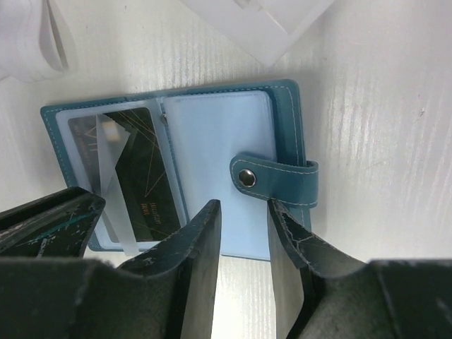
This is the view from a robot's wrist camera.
Q: If the dark credit card seen at (x=140, y=165) were shoved to the left across the picture, would it head toward the middle or the edge?
A: The edge.
Q: If someone wants the gripper to touch the dark credit card seen at (x=140, y=165), which way, left or right, should they move it in the camera's view?
A: Left.
